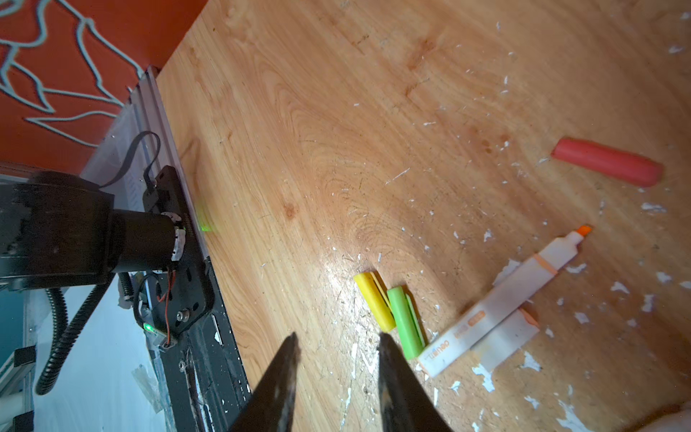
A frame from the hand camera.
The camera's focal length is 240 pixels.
so is the lime green pen cap seen at (399, 299) within 40 mm of the fingertips in a straight line or what? Answer yes or no.

no

Using the wrist camera's axes, express the position of the yellow cap seen at (365, 279) relative to the lime green pen cap seen at (399, 299) as left/right, up/down and forward/back distances. A rough figure will do.

22 mm to the left, 9 mm up and 11 mm forward

